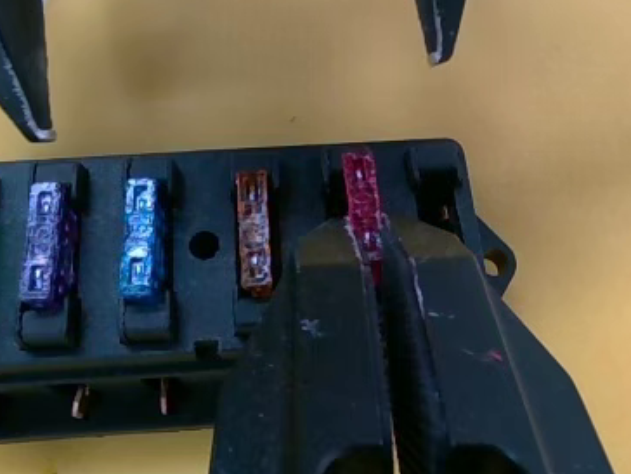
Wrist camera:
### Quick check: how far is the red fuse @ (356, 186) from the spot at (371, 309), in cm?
about 3.9cm

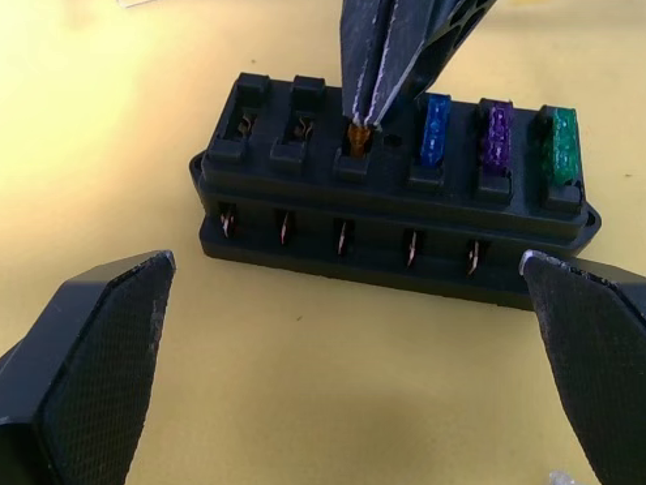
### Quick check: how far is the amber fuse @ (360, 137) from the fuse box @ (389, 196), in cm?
about 1.6cm

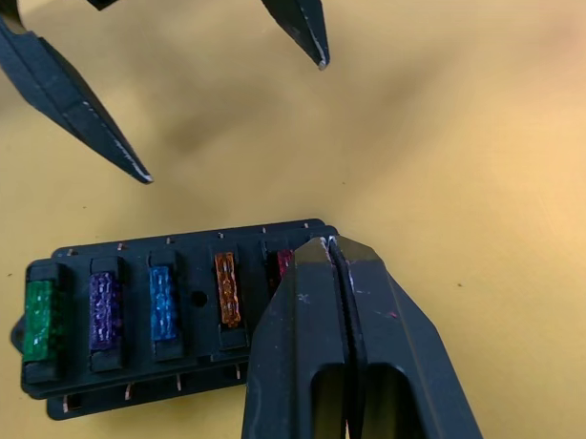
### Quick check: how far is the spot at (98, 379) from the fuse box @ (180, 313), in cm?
about 2.6cm

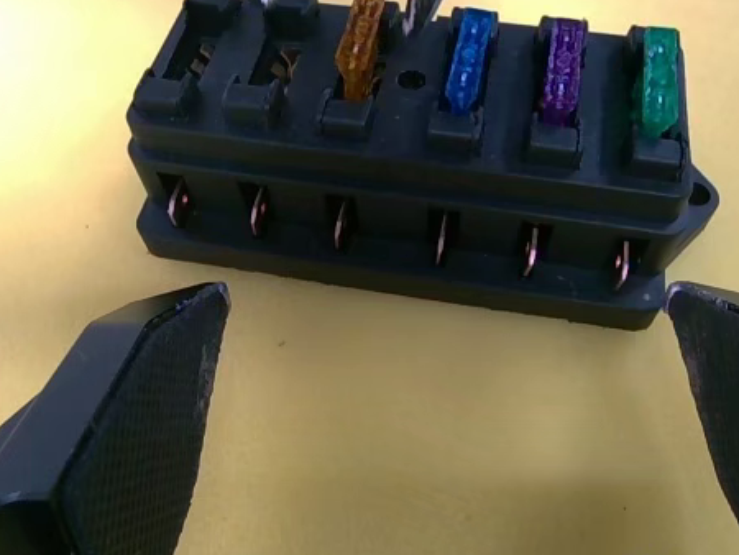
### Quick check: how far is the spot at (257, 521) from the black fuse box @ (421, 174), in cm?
about 5.9cm

